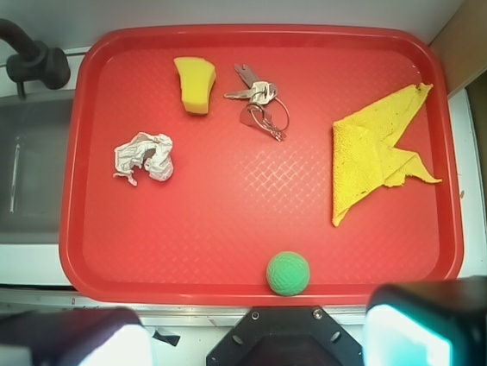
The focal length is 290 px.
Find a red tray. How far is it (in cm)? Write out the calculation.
Position in the image: (259, 250)
Opposite edges: (66, 165), (454, 165)
Size in pixels = 454 - 66 = 388 px
Actual size: about 40.8 cm
Distance from the camera = focal length * actual size / size in pixels = 290 * 40.8 / 388 = 30.5 cm
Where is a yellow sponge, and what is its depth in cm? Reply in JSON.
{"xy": [196, 85], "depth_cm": 28.2}
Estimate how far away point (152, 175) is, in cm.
28.4
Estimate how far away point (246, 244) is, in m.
0.292
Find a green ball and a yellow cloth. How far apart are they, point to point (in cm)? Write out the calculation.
Green ball: at (289, 273), depth: about 26.1 cm
Yellow cloth: at (376, 151), depth: about 28.3 cm
Offset across the image: about 14.7 cm
Depth offset = 28.3 - 26.1 = 2.2 cm
Straight-line distance = sqrt(offset across the image^2 + depth offset^2) = sqrt(14.7^2 + 2.2^2) = 14.9 cm
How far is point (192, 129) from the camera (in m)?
0.305
